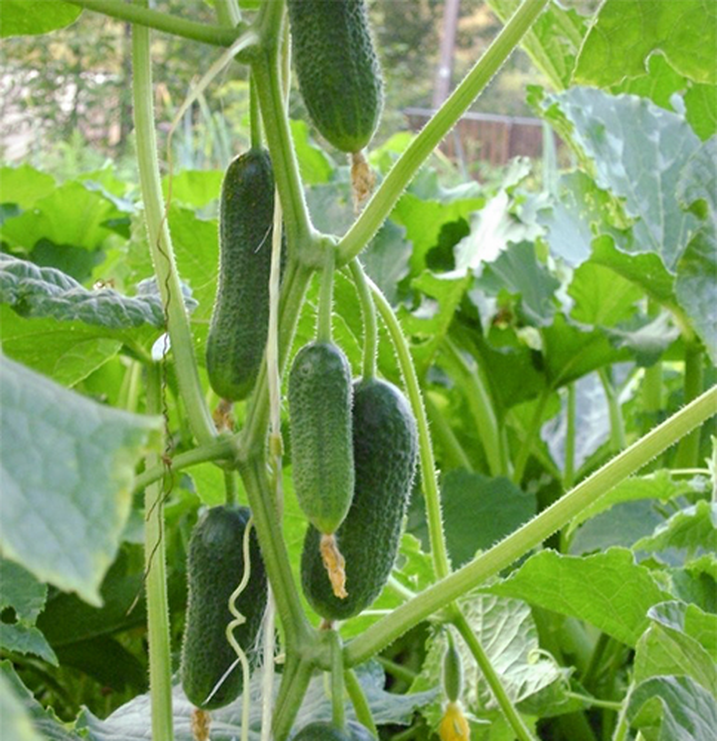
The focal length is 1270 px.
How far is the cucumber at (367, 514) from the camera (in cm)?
83.4
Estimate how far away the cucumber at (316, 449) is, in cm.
76.2
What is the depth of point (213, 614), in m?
0.890
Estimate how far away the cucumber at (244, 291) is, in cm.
86.4
